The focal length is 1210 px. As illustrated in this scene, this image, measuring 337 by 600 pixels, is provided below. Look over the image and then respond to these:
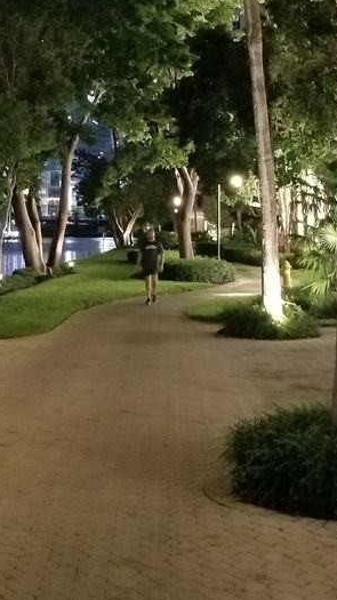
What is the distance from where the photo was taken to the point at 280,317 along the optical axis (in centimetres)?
2139

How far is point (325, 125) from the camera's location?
893 inches

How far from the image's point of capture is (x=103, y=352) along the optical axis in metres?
19.2

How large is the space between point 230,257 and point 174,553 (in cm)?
4640

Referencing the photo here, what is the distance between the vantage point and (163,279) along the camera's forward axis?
40.1 meters

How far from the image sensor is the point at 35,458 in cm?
1056

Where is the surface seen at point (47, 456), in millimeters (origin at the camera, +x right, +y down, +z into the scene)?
(-1052, 1338, 10673)

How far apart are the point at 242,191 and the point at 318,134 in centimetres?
2440

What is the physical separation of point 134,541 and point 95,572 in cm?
73

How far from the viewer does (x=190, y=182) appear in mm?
47577

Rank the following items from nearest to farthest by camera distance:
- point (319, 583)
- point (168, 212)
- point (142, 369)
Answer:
point (319, 583) → point (142, 369) → point (168, 212)

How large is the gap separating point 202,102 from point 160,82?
6.83 meters

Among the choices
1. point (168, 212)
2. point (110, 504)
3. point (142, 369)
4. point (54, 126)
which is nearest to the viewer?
point (110, 504)

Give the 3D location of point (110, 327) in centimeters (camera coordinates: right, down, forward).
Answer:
(-114, 52, 2383)

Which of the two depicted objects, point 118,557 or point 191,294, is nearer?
point 118,557

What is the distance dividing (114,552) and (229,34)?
2777 centimetres

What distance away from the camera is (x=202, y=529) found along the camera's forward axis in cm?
821

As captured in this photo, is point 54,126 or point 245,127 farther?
point 54,126

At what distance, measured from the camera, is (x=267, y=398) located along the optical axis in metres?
14.0

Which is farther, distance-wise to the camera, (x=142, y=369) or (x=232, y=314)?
(x=232, y=314)

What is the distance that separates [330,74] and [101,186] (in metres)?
25.0

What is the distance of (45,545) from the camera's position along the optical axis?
304 inches

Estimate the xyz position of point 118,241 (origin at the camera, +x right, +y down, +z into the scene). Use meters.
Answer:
(-2.99, -3.47, 72.41)
